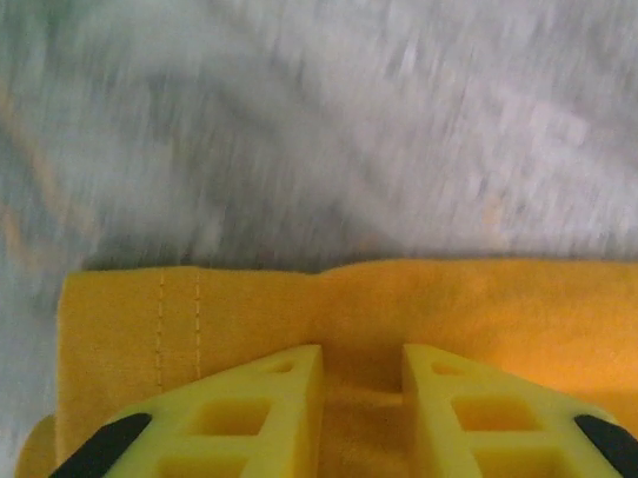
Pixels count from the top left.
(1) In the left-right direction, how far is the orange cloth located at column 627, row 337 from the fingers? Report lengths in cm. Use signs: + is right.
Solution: +6.0
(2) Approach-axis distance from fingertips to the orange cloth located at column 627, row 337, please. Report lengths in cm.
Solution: 1.2
